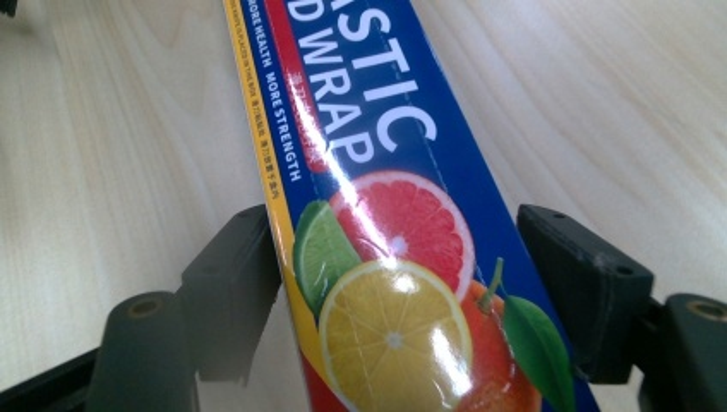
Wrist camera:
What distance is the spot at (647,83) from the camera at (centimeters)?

15.6 centimeters

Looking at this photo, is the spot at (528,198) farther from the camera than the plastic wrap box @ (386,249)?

yes

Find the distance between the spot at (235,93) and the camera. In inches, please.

6.2 inches

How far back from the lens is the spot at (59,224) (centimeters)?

13.7 centimeters

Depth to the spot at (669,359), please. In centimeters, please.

5.6 centimeters

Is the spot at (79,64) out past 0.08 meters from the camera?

yes

